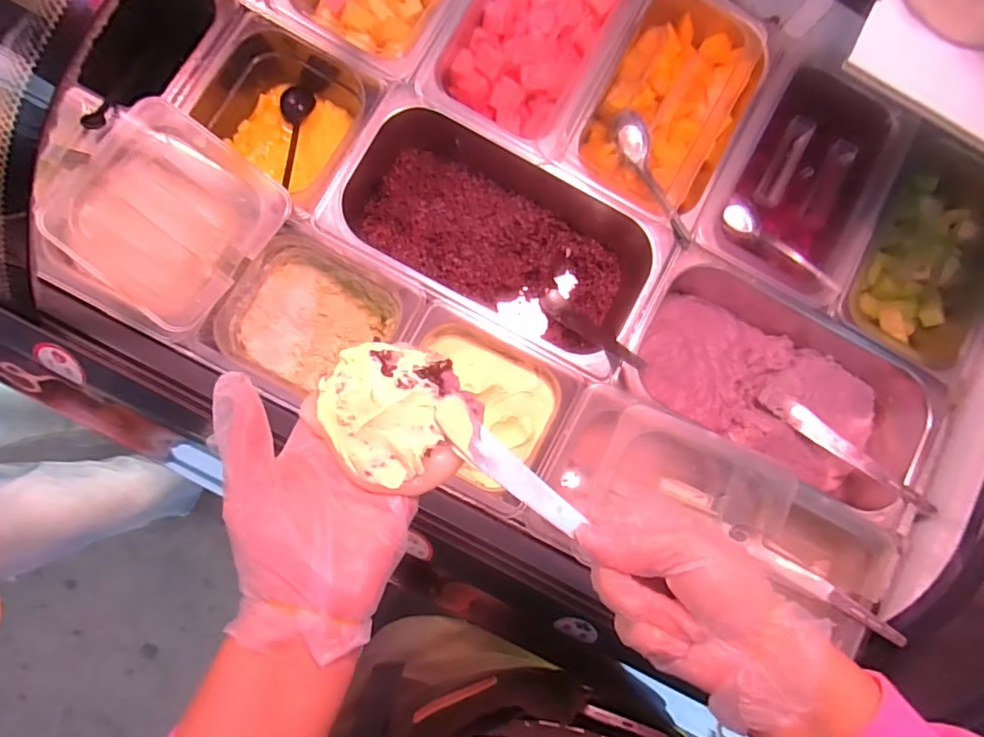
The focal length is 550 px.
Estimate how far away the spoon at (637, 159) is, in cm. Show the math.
Opposite edges: (626, 110), (683, 248)
Physical size across the view ≈ 15.8 cm
Apparent size = √((683 − 626)² + (248 − 110)²) = 149 px
Distance = focal length × physical size ÷ apparent size = 550 × 15.8 ÷ 149 = 58.3 cm
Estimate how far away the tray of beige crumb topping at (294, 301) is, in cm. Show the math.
Opposite edges: (320, 228), (217, 369)
Physical size across the view ≈ 17.7 cm
Apparent size = √((320 − 217)² + (369 − 228)²) = 175 px
Distance = focal length × physical size ÷ apparent size = 550 × 17.7 ÷ 175 = 55.6 cm
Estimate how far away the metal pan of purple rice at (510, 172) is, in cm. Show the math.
Opposite edges: (352, 152), (636, 315)
Physical size across the view ≈ 35.0 cm
Apparent size = √((636 − 352)² + (315 − 152)²) = 327 px
Distance = focal length × physical size ÷ apparent size = 550 × 35.0 ÷ 327 = 58.9 cm
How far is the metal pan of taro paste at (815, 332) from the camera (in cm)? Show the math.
Opposite edges: (657, 275), (915, 462)
Physical size across the view ≈ 33.9 cm
Apparent size = √((915 − 657)² + (462 − 275)²) = 319 px
Distance = focal length × physical size ÷ apparent size = 550 × 33.9 ÷ 319 = 58.4 cm
